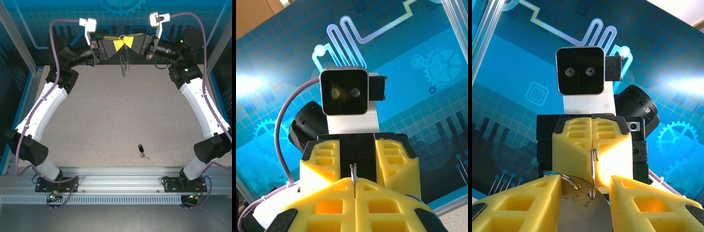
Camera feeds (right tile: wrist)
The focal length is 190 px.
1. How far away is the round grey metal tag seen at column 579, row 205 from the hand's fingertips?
1.0 cm
